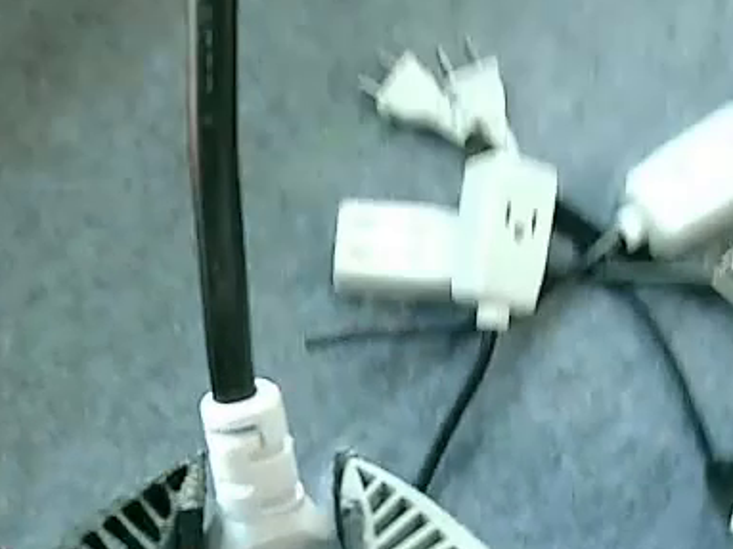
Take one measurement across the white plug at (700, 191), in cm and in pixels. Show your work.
True size ~ 4.1 cm
Edges: (667, 142), (725, 229)
Apparent size = sqrt((725 - 667)**2 + (229 - 142)**2) = 105 px
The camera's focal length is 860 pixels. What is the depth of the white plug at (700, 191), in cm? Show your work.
Distance from the camera = focal length * true size / apparent size = 860 * 4.1 / 105 = 33.6 cm
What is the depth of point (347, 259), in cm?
33.1
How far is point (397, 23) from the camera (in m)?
0.375
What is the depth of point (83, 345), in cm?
36.4
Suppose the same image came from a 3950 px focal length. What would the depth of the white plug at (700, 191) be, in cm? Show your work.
Distance from the camera = focal length * true size / apparent size = 3950 * 4.1 / 105 = 154.2 cm
